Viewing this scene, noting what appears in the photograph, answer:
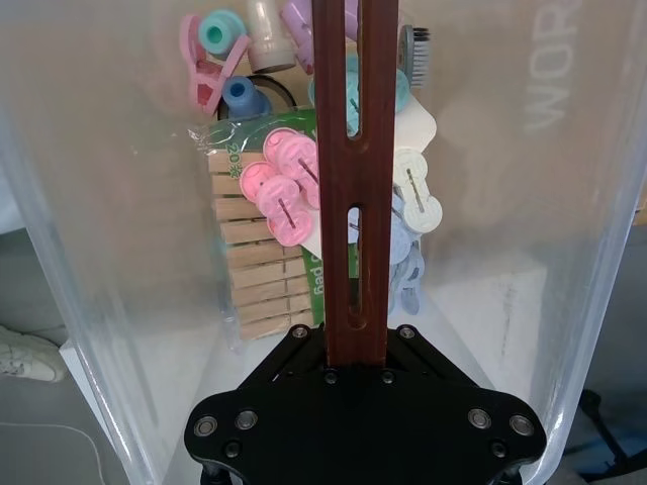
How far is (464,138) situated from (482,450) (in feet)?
1.040

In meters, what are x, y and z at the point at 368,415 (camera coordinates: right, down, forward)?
(0.013, 0.048, 0.109)

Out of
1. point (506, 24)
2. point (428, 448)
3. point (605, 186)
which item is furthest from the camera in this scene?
point (605, 186)

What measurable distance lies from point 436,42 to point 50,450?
146.7 centimetres

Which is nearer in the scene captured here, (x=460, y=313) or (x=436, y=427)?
(x=436, y=427)

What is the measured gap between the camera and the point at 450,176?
1.249 feet

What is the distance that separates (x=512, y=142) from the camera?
0.371 m

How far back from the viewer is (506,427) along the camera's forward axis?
10.5 cm

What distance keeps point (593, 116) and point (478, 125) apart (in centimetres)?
11.3

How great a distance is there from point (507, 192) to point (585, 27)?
0.150 metres

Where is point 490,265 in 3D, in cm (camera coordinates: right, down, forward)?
(17.8, 2.3, 41.7)

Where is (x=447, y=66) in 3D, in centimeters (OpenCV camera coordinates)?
(10.6, -15.0, 33.3)

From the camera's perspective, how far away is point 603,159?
390 mm

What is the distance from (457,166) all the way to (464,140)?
2.4cm

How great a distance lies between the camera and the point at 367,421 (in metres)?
0.107

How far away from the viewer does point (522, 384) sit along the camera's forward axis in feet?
1.522

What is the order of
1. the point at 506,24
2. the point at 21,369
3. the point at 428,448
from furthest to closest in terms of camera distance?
the point at 21,369 → the point at 506,24 → the point at 428,448

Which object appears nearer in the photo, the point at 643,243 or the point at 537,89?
the point at 537,89

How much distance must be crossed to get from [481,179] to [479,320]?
15.3 centimetres

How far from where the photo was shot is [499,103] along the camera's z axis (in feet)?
1.156

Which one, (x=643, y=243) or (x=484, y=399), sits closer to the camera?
(x=484, y=399)

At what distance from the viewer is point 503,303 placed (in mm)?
424

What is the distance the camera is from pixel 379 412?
110 mm
